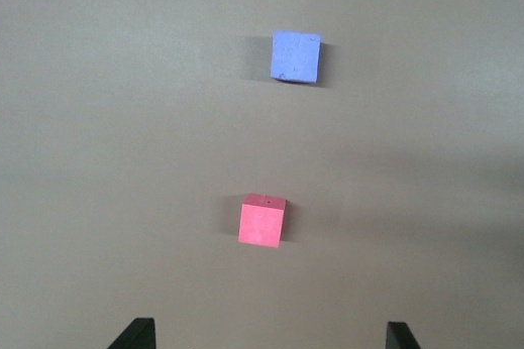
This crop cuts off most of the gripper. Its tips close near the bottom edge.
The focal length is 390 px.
[request] You're looking through the wrist camera. How would you move to aim straight at the purple-blue cube near (x=296, y=49), in inches? Use a full sentence.
[reply] Centering the claw on the purple-blue cube near (x=296, y=49) means moving it 0.4 inches right and 8.7 inches up.
[request] how to center the jaws on the red-pink cube near (x=263, y=211)? left or right, up or down, how much
Use inches. Use a full sentence.
[reply] To center the red-pink cube near (x=263, y=211) on the tool axis, the gripper moves 1.5 inches left and 0.2 inches up.
[request] What's the forward offset of the purple-blue cube near (x=296, y=49) from the fingertips along the tool axis, in inches? Use a full sentence.
[reply] For the fingertips to be even with the purple-blue cube near (x=296, y=49), the arm must advance 14.3 inches.
